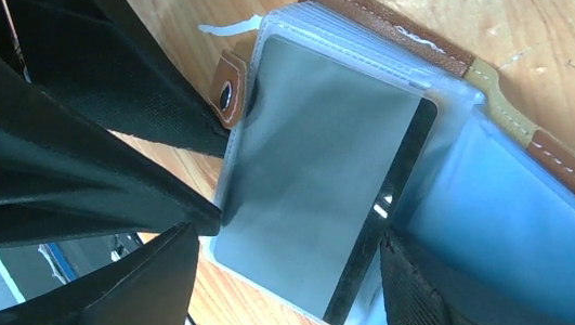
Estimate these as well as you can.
Query: If I'm looking through this camera, how far away is point (156,48)?
Result: 0.155 metres
Query: Measured from the camera, is point (335,300) farther than point (47,280)? Write 1 for yes and 0 for no.
Result: 0
Query: What's the camera's distance to point (74,171)?
Result: 0.131 metres
Query: camera to point (348,163) distance pls
Result: 0.138 metres
